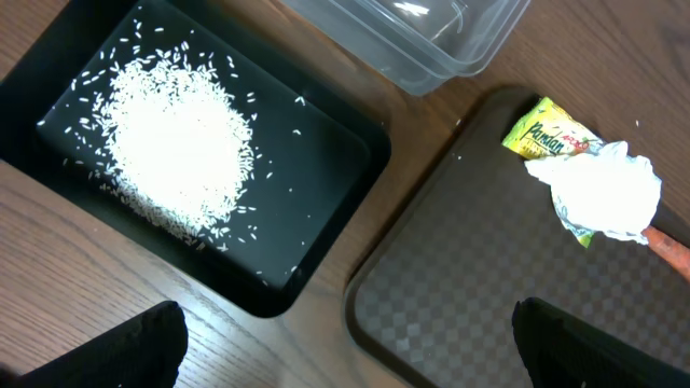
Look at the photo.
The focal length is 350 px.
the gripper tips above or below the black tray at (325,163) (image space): Below
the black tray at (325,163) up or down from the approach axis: Down
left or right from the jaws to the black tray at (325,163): Left
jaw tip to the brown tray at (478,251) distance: 28 centimetres
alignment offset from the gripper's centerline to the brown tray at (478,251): Right by 13 centimetres / down by 13 centimetres
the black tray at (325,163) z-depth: 32 centimetres
